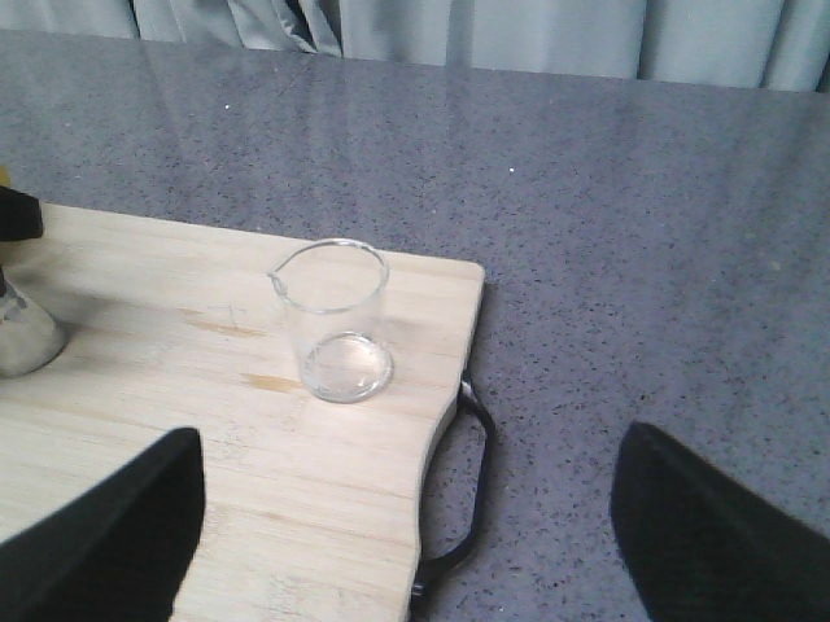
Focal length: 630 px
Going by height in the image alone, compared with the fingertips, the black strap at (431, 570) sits lower.
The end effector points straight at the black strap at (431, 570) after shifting 0 cm to the right and 11 cm down.
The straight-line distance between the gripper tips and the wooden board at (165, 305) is 27 cm.
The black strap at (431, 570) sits 24 cm from the camera.
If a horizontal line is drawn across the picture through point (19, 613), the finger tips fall above it.
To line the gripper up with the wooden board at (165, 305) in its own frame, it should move 14 cm to the left and 6 cm down.
